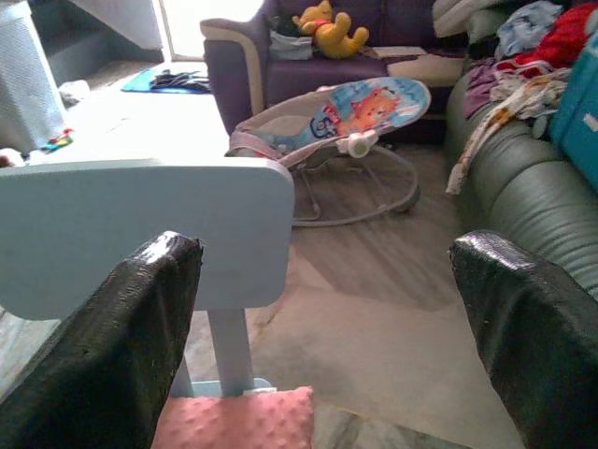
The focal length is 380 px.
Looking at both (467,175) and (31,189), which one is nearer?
(31,189)

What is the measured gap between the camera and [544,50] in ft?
3.149

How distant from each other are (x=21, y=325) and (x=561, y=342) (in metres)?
1.259

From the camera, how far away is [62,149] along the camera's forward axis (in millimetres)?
1712

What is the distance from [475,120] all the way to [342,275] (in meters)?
0.560

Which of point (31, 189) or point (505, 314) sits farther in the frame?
point (31, 189)

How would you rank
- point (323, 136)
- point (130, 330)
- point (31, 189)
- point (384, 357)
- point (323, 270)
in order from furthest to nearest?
point (323, 136), point (323, 270), point (384, 357), point (31, 189), point (130, 330)

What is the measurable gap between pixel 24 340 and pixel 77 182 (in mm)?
836

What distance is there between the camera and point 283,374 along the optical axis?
2.936ft

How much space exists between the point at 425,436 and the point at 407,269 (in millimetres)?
453

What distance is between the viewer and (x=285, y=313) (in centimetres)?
101.9

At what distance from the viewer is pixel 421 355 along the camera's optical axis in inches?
36.33

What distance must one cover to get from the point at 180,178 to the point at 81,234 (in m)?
0.131

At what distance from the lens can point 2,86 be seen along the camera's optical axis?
1485 millimetres

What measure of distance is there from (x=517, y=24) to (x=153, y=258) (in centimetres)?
129.4

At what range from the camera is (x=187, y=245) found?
0.089m

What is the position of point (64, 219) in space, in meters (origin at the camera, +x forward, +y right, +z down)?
(0.403, -0.252, 0.001)

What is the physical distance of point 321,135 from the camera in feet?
4.486

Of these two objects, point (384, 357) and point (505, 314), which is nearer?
point (505, 314)

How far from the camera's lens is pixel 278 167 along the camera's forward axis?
1.320ft

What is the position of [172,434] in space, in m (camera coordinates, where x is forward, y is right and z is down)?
(0.446, -0.153, 0.254)

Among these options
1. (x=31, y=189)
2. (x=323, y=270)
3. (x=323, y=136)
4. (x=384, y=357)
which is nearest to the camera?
(x=31, y=189)

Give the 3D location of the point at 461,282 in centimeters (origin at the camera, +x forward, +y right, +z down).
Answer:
(9.9, 4.1, 1.6)
